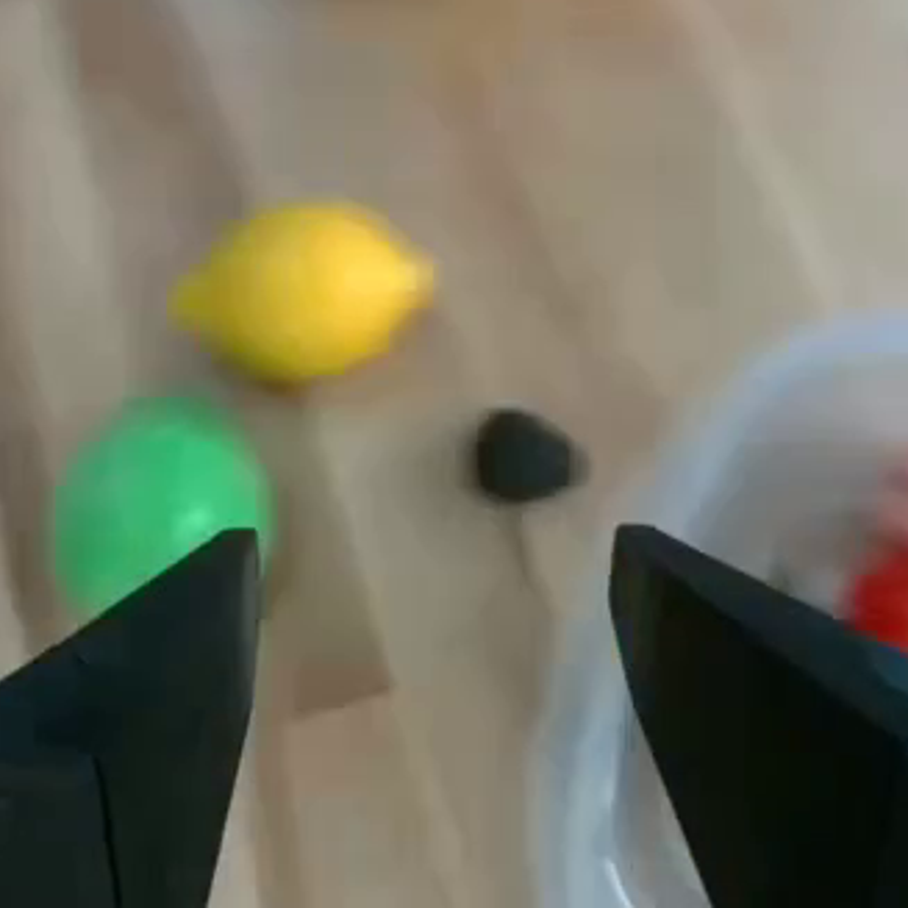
After turning the image a quarter turn clockwise, would the green toy fruit at [162, 481] sit above or below the yellow lemon?
above
A cursor meant for the green toy fruit at [162, 481] was placed on the yellow lemon by mistake. Which direction, as seen in this photo, corrects it: right or left?
left
In a top-to-bottom list of what's in the photo, would the green toy fruit at [162, 481] be placed ahead of the yellow lemon?
no
